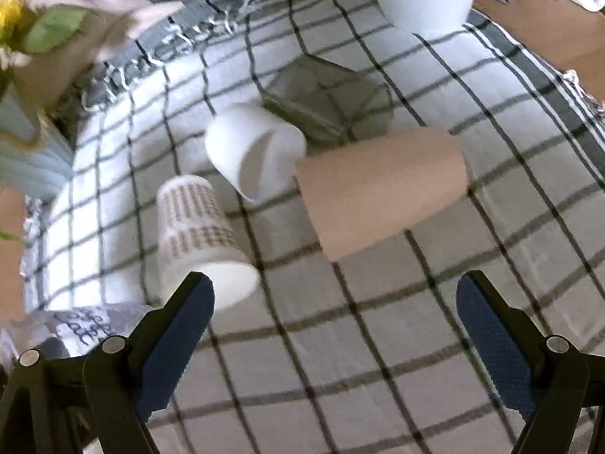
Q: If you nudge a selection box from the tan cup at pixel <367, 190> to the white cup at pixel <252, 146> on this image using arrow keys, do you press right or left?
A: left
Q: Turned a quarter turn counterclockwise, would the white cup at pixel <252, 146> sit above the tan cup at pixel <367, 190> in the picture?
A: no
